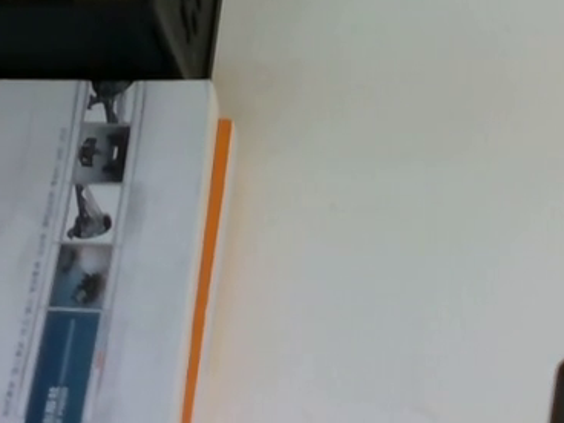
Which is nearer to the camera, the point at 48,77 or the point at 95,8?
the point at 95,8

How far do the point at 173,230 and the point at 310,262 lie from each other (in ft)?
0.22

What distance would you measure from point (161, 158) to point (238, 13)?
0.375 feet

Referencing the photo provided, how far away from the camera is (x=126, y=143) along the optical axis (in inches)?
14.38

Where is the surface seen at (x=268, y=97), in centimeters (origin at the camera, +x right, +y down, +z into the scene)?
(-0.6, -5.2, 42.4)

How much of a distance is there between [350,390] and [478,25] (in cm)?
17.7

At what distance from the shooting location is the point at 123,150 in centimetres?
36.4

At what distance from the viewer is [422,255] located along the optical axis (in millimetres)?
386

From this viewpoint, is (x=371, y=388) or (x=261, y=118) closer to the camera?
(x=371, y=388)

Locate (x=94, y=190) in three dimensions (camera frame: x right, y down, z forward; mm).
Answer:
(-73, -8, 358)

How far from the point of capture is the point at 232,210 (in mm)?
404

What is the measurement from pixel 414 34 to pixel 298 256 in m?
0.12

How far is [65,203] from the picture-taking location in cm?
35.7

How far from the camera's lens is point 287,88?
1.394ft

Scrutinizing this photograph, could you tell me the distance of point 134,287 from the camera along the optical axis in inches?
13.44

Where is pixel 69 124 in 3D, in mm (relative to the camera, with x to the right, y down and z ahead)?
(-85, -35, 370)

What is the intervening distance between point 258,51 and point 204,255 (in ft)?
0.39

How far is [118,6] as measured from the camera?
1.097ft

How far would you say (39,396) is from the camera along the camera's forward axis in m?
0.33

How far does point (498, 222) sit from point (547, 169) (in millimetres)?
32

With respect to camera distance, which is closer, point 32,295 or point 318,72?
point 32,295
